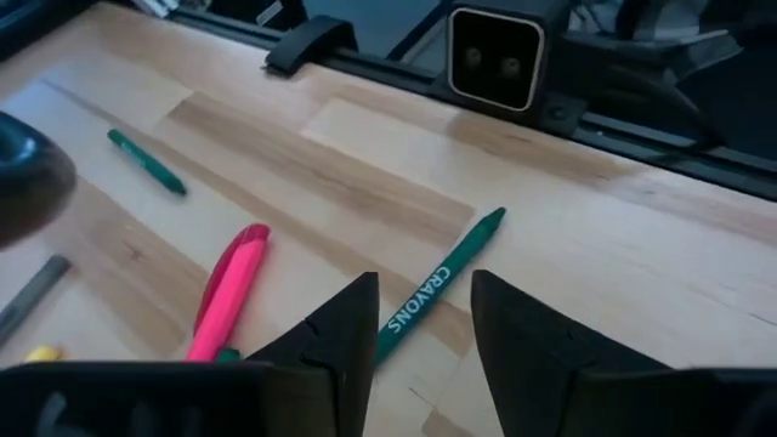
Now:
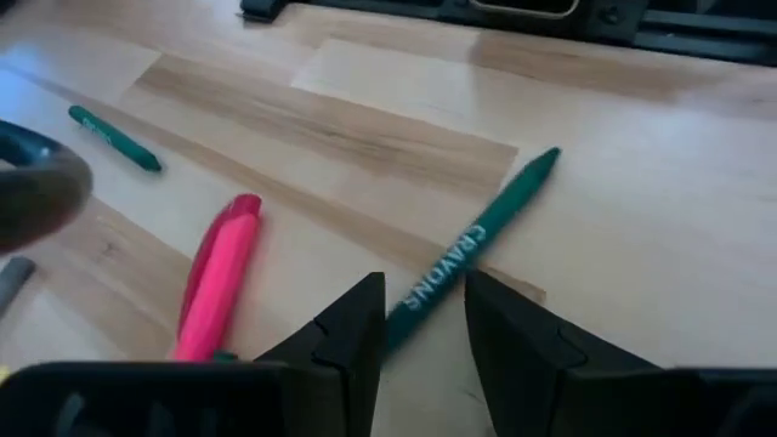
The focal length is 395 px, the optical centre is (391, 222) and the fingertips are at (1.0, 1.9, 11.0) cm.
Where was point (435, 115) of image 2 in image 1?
[414, 174]
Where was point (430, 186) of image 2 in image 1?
[405, 232]
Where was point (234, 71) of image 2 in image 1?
[255, 115]
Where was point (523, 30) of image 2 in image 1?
[491, 114]
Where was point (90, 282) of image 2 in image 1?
[117, 282]
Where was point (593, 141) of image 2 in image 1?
[531, 208]
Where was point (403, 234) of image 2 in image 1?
[384, 271]
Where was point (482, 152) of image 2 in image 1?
[447, 209]
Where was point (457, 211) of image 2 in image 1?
[425, 256]
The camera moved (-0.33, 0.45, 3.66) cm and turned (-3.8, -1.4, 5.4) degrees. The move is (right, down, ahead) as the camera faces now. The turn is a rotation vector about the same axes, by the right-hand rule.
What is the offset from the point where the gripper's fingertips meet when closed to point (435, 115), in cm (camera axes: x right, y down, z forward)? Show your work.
Match in image 1: (414, 174)
Lens distortion: small
Without the rotation = (414, 174) rotated by (3.8, 1.4, -5.4) degrees = (418, 145)
Disparity in y = 145 - 115 = 30 px
Pixels from centre = 145 - 222 = -77 px
Depth = (focal length · move down - pixels from centre · move ahead) / disparity = (395 · 0.45 - (-77) · 3.66) / 30 = (177.75 - (-281.82)) / 30 = 459.57 / 30 = 15.3 cm
Right of the camera = (x - centre x) · depth / focal length = (435 - 391) · 15.3 / 395 = 1.7 cm
Down from the camera = (y - centre y) · depth / focal length = (115 - 222) · 15.3 / 395 = -4.1 cm
Offset = (right, down, depth) - fingertips = (1.7, -4.1, 15.3) - (1.0, 1.9, 11.0) = (0.7, -6.0, 4.3) cm
Between the fingers? no
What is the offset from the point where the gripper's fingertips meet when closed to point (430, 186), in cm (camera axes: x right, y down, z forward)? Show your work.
Match in image 1: (405, 232)
Lens distortion: small
Without the rotation = (405, 232) rotated by (3.8, 1.4, -5.4) degrees = (414, 204)
Disparity in y = 204 - 186 = 18 px
Pixels from centre = 204 - 222 = -18 px
Depth = (focal length · move down - pixels from centre · move ahead) / disparity = (395 · 0.45 - (-18) · 3.66) / 18 = (177.75 - (-65.88)) / 18 = 243.63 / 18 = 13.5 cm
Right of the camera = (x - centre x) · depth / focal length = (430 - 391) · 13.5 / 395 = 1.3 cm
Down from the camera = (y - centre y) · depth / focal length = (186 - 222) · 13.5 / 395 = -1.2 cm
Offset = (right, down, depth) - fingertips = (1.3, -1.2, 13.5) - (1.0, 1.9, 11.0) = (0.3, -3.1, 2.5) cm
Between the fingers? no
